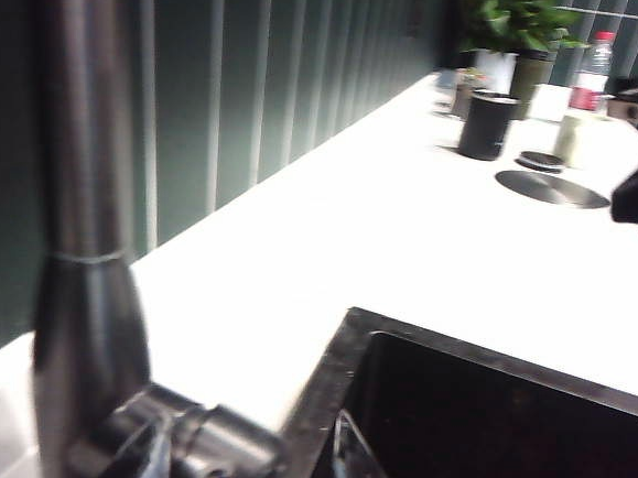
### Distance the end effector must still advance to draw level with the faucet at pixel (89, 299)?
6.1 centimetres

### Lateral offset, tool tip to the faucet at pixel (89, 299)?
left 5.7 centimetres

